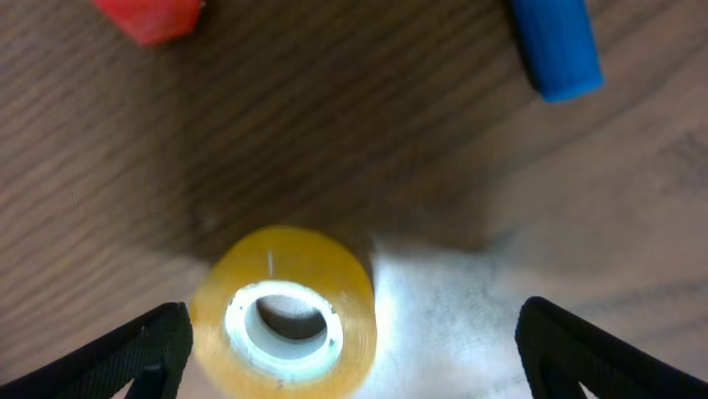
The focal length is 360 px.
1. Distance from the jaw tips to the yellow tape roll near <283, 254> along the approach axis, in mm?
About 17 mm
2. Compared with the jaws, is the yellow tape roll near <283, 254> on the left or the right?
Left
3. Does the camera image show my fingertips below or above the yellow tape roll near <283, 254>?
Below
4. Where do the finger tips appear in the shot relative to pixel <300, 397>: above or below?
Above
